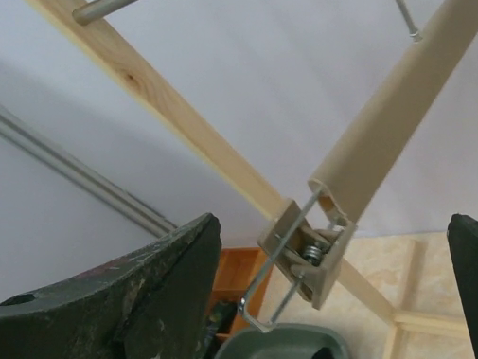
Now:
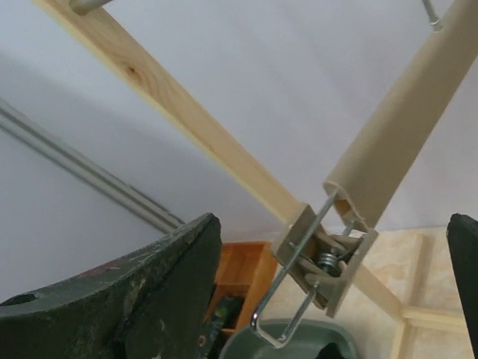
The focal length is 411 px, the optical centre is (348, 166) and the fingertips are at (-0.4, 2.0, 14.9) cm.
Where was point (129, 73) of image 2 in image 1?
[128, 80]
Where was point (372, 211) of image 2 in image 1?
[354, 207]
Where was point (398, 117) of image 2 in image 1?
[380, 121]
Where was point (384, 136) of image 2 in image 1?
[366, 138]
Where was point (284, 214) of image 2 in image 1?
[272, 212]
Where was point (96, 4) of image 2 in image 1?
[97, 15]
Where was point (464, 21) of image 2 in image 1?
[443, 32]
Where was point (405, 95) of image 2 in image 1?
[386, 100]
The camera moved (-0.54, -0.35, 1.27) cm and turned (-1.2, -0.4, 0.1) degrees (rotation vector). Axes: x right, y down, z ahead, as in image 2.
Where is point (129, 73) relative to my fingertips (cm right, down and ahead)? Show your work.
Match in image 1: (128, 80)
Lens distortion: small
With the camera's turn undone = (128, 80) rotated by (1.2, 0.4, -0.1) degrees = (131, 72)
Disparity in x = 131 - 129 = 2 px, too small to triangulate
Depth by eye ~ 26.0 cm
Right of the camera ~ -14.0 cm
Down from the camera ~ -6.0 cm
From the fingertips = (right, down, depth) - fingertips = (-14.0, -6.0, 26.0) - (-0.4, 2.0, 14.9) = (-13.6, -8.0, 11.1) cm
Between the fingers? no
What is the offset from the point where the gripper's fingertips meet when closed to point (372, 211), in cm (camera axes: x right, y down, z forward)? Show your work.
Match in image 1: (354, 207)
Lens distortion: small
With the camera's turn undone = (354, 207) rotated by (1.2, 0.4, -0.1) degrees = (357, 198)
Disparity in x = 357 - 372 = -15 px
Pixels from centre = 357 - 348 = 9 px
Depth = (focal length * move right - pixels from centre * move ahead) / disparity = (411 * (-0.54) - 9 * 1.27) / (-15) = (-221.94 - 11.43) / (-15) = -233.37 / (-15) = 15.6 cm
Right of the camera = (x - centre x) * depth / focal length = (372 - 348) * 15.6 / 411 = 0.9 cm
Down from the camera = (y - centre y) * depth / focal length = (211 - 166) * 15.6 / 411 = 1.7 cm
From the fingertips = (right, down, depth) - fingertips = (0.9, 1.7, 15.6) - (-0.4, 2.0, 14.9) = (1.3, -0.3, 0.7) cm
Between the fingers? maybe
